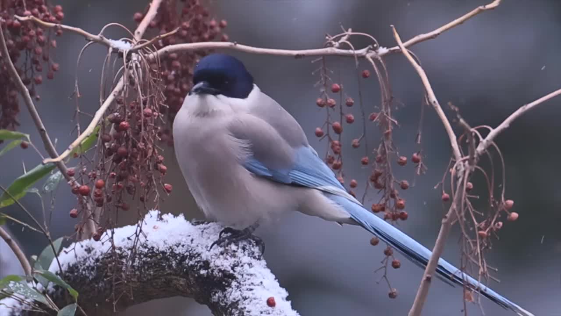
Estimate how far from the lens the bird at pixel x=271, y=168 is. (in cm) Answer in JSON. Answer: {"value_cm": 84.5}
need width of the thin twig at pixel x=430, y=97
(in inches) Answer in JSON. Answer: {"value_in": 0.2}
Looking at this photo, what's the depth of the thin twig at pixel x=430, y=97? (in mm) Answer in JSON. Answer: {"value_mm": 684}
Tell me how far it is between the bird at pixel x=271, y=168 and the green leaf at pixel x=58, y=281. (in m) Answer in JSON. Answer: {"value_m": 0.200}
